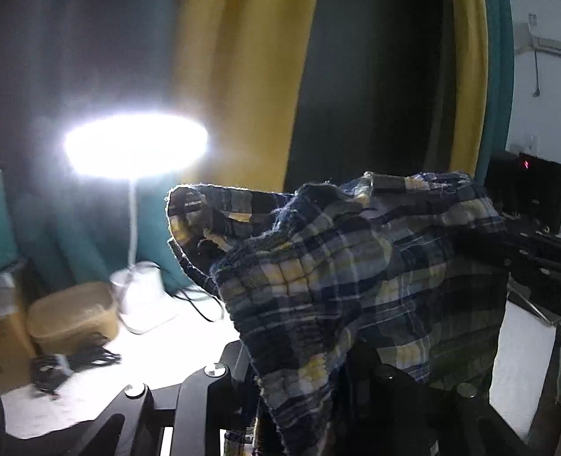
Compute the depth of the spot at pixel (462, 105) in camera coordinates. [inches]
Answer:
About 26.0in from the camera.
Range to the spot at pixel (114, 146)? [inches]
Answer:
9.1in or so.
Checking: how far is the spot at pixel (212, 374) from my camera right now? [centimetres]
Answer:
That's 7.0cm.
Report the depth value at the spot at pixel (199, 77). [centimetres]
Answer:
The camera is 32.2cm from the spot at pixel (199, 77).
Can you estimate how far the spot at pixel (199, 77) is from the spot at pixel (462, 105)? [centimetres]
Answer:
Close to 79.5cm.
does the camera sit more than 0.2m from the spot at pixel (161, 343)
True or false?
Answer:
True
